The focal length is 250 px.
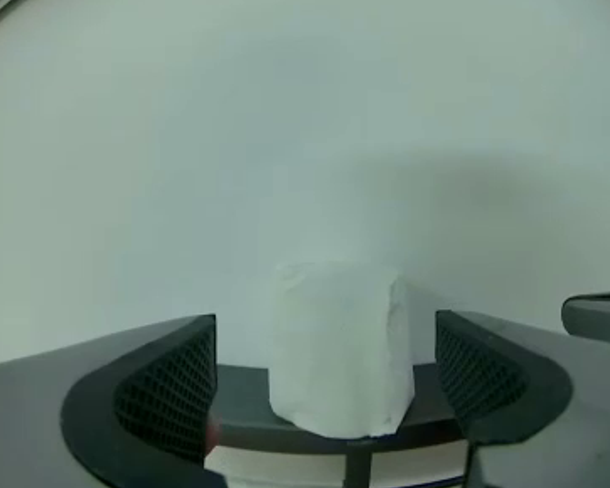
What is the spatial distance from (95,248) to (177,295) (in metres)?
0.15

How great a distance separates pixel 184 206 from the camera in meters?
0.28

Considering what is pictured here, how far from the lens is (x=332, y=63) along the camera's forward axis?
0.931ft

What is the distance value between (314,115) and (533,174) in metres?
0.28

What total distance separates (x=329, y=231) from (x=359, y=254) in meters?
0.04

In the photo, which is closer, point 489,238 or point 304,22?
point 489,238

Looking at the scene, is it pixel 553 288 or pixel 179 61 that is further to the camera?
pixel 179 61

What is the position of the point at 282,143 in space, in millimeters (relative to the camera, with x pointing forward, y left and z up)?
(275, 27, 114)

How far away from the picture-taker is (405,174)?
0.25 metres

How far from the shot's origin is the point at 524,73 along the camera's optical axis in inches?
9.87

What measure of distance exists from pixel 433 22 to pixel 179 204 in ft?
1.53

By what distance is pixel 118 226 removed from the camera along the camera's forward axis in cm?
29.0

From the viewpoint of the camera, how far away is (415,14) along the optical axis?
0.28 meters

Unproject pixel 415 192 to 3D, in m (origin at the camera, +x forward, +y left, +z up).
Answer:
(0.250, -0.117, 0.052)

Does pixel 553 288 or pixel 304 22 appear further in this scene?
pixel 304 22

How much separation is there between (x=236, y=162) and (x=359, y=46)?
0.24 m

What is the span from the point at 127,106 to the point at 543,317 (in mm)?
622

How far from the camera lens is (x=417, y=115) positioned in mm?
261

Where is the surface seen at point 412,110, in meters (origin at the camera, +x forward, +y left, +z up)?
(0.262, -0.129, 0.160)

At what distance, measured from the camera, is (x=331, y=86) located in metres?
0.28

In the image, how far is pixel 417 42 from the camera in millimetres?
276
